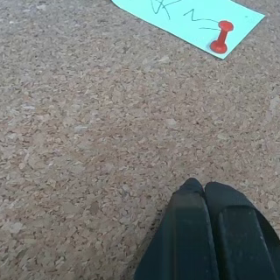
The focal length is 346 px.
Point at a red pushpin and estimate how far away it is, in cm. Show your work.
Location: (221, 37)
Opposite edges: (217, 53), (226, 20)
Apparent size = sqrt((226 - 217)^2 + (53 - 20)^2) = 34 px
Physical size: about 1.5 cm
Depth = focal length * physical size / apparent size = 346 * 1.5 / 34 = 15.3 cm
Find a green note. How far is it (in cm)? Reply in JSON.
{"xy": [177, 3], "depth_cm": 17.4}
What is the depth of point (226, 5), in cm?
18.1
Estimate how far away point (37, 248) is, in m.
0.090
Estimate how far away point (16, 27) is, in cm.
14.1
